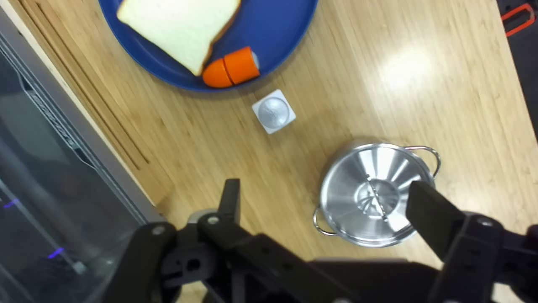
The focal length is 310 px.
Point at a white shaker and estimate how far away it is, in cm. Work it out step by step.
Pixel: (273, 112)
Edge pixels: (264, 96), (283, 127)
Apparent span = sqrt((283 - 264)^2 + (127 - 96)^2) = 36 px
Real span ≈ 3.6 cm
Distance = focal length * real span / apparent span = 310 * 3.6 / 36 = 31.0 cm
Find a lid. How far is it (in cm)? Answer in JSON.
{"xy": [344, 198], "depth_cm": 33.8}
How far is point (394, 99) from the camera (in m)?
0.362
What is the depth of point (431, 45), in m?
0.343
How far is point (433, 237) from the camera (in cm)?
13.6
